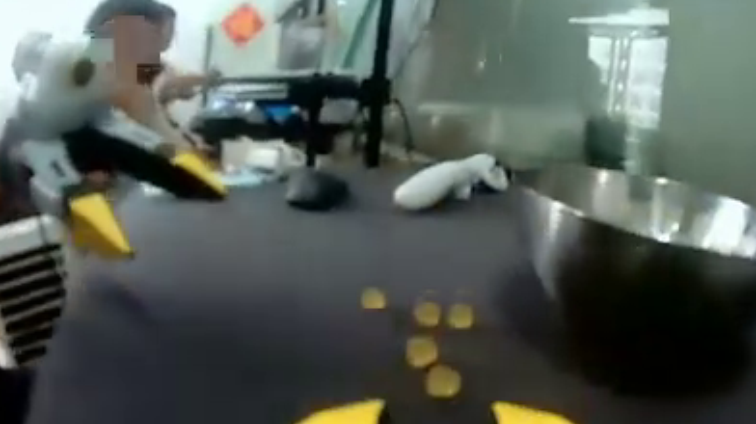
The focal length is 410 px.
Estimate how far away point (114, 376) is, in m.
0.138
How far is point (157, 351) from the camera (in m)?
0.166
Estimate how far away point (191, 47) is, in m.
3.257
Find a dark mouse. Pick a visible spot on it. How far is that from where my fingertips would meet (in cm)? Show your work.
Where the fingertips would meet: pixel (471, 383), depth: about 12.8 cm
Dark mouse: pixel (317, 191), depth: about 44.2 cm
Ahead = object depth - fingertip depth = 44.2 - 12.8 = 31.4 cm
Right of the fingertips: about -14.7 cm
Down from the fingertips: about -8.6 cm
Distance = sqrt(ahead^2 + right^2 + down^2) = sqrt(31.4^2 + (-14.7)^2 + (-8.6)^2) = 35.7 cm
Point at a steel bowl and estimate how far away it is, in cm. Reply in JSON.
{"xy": [677, 263], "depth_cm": 14.6}
